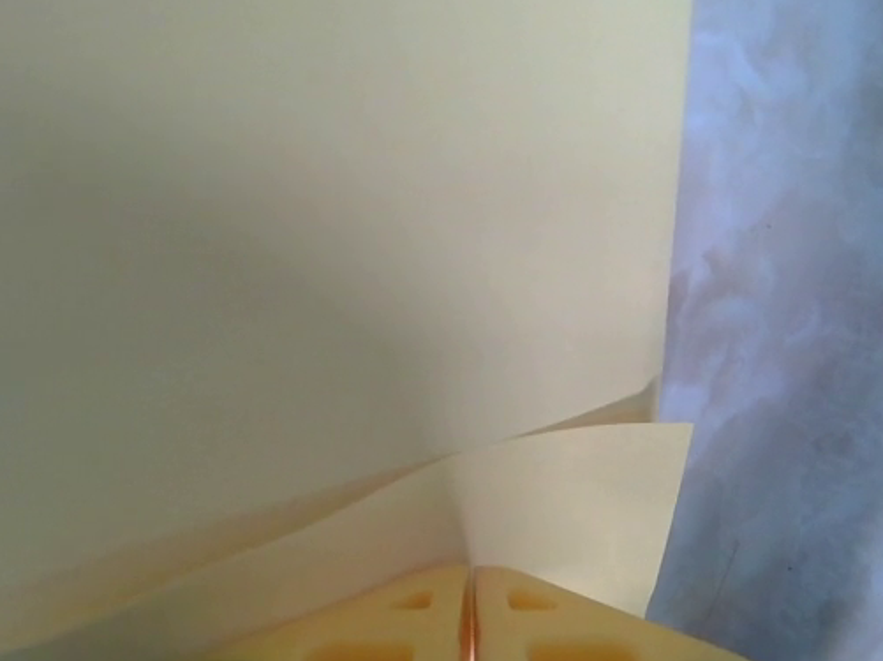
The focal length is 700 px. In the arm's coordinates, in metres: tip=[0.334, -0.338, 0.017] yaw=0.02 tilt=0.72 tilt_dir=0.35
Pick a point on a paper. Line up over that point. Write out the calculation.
Paper: pixel (568, 506)
Going straight down, the gripper lands at: (459, 589)
Error right in the picture ≈ 0.020 m
Error up in the picture ≈ 0.007 m
Picture right, in the arm's axes = (cos(yaw), sin(yaw)) = (cos(0.02), sin(0.02)) = (1.000, 0.020)
Picture up, in the arm's axes = (-sin(yaw), cos(yaw)) = (-0.020, 1.000)
Move = error right · picture right + error up · picture up = 0.020 · (1.000, 0.020) + 0.007 · (-0.020, 1.000) = (0.020, 0.007) m
New position = tip + move = (0.334, -0.338) + (0.020, 0.007) = (0.354, -0.331) m
Distance to move = √(0.020² + 0.007²) = 0.021 m
Lined up before moving (within 0.02 m)? 0.021 ≥ 0.02, so no
